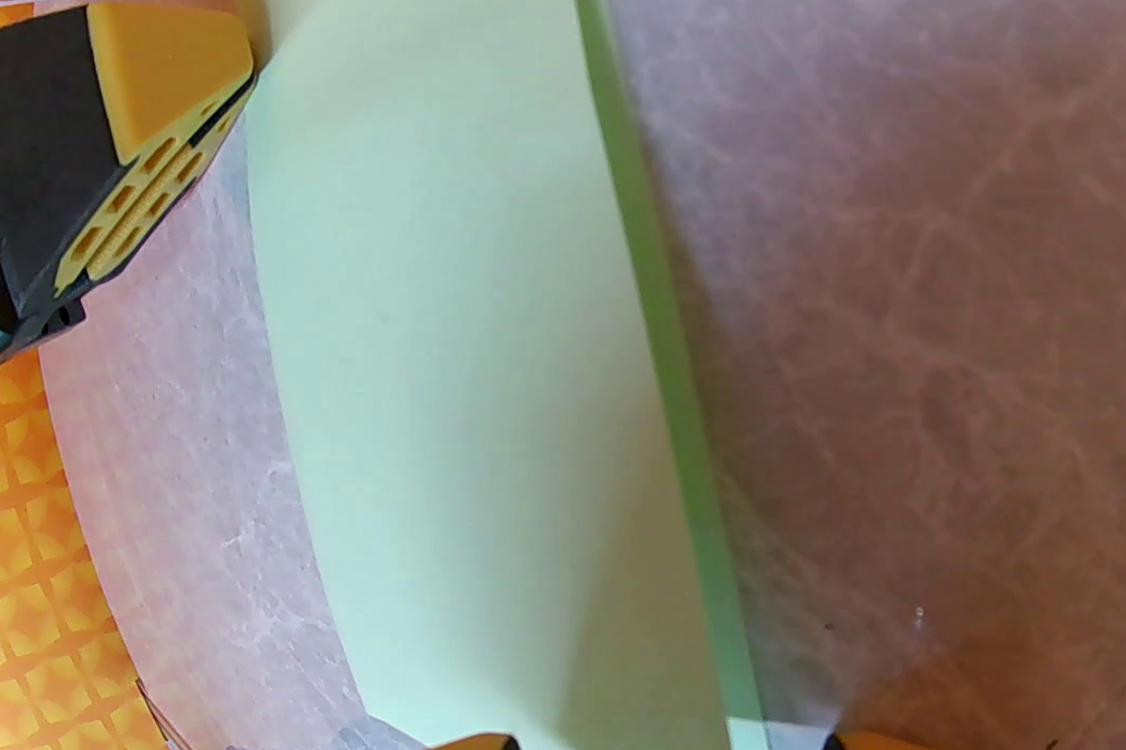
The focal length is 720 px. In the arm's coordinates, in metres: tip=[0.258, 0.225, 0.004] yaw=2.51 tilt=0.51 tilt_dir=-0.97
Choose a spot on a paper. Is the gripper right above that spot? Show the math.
Paper: at (481, 449)
Where the gripper would land: (705, 705)
Error right in the image ≈ -0.041 m
Error up in the image ≈ 0.032 m
Image right, in the arm's axes = (cos(yaw), sin(yaw)) = (cos(2.51), sin(2.51)) = (-0.807, 0.590)
Image up, in the arm's axes = (-sin(yaw), cos(yaw)) = (-0.590, -0.807)
Move = error right × image right + error up × image up = -0.041 × (-0.807, 0.590) + 0.032 × (-0.590, -0.807) = (0.014, -0.050) m
Goal = tip + move = (0.258, 0.225) + (0.014, -0.050) = (0.272, 0.175) m
Distance to move = √(0.014² + (-0.050)²) = 0.052 m
Lined up (within 0.02 m)? 0.052 ≥ 0.02, so no
